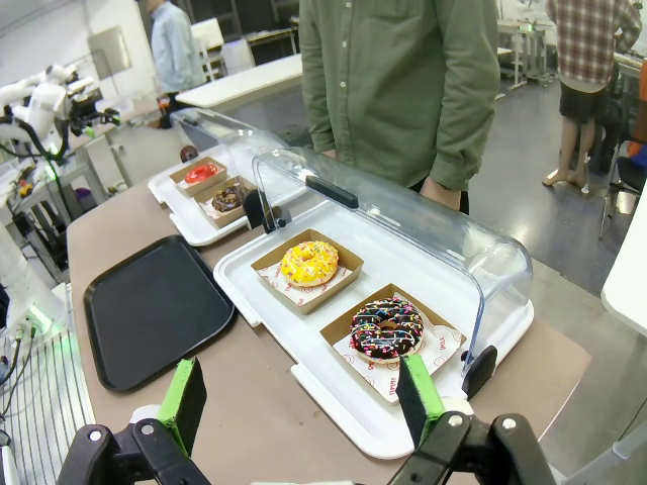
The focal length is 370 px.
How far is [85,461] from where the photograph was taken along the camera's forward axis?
0.070 metres

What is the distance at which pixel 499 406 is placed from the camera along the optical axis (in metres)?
0.369

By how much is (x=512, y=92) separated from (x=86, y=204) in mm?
4362

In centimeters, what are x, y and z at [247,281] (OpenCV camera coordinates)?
(-12.8, 5.3, 60.1)

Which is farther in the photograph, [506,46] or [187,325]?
[506,46]

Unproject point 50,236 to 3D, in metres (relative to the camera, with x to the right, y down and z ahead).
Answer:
(-1.856, -0.088, 1.995)

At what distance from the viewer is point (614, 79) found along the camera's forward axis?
1405mm

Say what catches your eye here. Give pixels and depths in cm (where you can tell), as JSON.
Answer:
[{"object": "yellow-iced ring donut", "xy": [308, 263]}, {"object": "black tray", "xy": [153, 306], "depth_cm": 60.7}]

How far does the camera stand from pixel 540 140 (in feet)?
8.149

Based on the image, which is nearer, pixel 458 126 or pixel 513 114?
pixel 458 126

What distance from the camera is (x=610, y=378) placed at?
1013 mm

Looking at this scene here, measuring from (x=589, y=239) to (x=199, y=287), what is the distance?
187.5 centimetres

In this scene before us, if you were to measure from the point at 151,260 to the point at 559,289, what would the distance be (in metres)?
1.573

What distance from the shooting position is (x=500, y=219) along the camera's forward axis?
184.1 centimetres

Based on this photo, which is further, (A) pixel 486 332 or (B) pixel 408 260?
(B) pixel 408 260

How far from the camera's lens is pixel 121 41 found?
12.703 ft

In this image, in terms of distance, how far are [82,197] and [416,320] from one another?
319.5cm

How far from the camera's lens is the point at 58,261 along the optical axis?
200.7 cm
